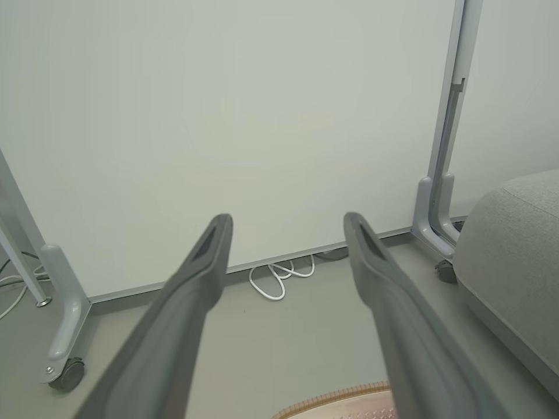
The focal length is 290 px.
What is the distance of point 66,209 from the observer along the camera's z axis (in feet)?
2.05

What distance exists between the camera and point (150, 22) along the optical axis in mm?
502

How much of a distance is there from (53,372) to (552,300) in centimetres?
90.6

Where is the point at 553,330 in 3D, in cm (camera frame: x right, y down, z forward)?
(42.5, 19.0, 40.4)

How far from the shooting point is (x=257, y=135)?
2.088 feet

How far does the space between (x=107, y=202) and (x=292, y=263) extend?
0.52m

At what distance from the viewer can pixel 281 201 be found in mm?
729

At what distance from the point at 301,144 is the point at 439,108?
379mm

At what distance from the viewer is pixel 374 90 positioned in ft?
2.12

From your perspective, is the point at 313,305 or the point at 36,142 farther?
the point at 313,305

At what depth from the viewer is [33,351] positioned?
70.7 cm

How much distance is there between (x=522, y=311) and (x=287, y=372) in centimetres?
45.3

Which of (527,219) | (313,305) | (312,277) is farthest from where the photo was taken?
(312,277)

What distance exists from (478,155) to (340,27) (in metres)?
0.57

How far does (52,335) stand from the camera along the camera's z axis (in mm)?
747

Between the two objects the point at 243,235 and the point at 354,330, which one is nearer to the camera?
the point at 354,330

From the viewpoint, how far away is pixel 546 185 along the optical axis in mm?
472

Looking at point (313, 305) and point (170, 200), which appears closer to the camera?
point (170, 200)

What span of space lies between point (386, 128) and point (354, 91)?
136 mm

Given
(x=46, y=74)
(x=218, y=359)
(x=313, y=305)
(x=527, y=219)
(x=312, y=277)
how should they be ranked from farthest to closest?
(x=312, y=277) > (x=313, y=305) > (x=218, y=359) > (x=46, y=74) > (x=527, y=219)

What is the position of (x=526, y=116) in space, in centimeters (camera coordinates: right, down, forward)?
(73.0, -27.7, 77.1)

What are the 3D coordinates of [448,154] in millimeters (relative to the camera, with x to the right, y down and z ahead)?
(483, -157, 776)

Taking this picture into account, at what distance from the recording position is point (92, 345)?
704mm
